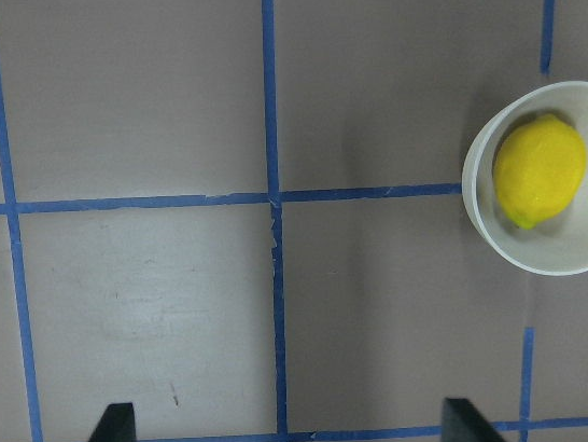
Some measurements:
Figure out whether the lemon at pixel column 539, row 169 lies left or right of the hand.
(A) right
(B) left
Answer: A
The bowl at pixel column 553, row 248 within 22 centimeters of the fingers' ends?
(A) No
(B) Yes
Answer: A
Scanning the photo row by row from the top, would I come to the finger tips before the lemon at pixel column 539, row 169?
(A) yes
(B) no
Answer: B
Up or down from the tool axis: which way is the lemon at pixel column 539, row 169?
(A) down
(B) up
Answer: B
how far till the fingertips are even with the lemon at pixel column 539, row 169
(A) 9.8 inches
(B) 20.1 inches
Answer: A
